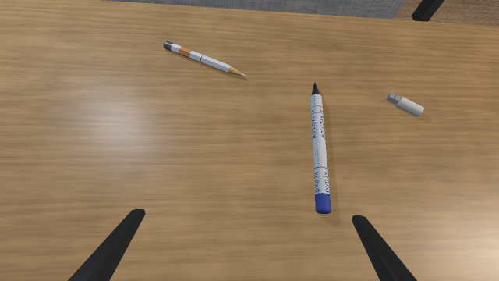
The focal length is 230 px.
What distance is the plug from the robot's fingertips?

244mm

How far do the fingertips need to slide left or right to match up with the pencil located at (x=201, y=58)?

59mm to the left

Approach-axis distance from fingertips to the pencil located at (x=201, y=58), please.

201mm

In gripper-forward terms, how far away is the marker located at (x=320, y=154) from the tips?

108mm

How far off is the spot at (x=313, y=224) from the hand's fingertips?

110mm

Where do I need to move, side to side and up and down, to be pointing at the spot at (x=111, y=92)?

149mm to the left and 21mm up

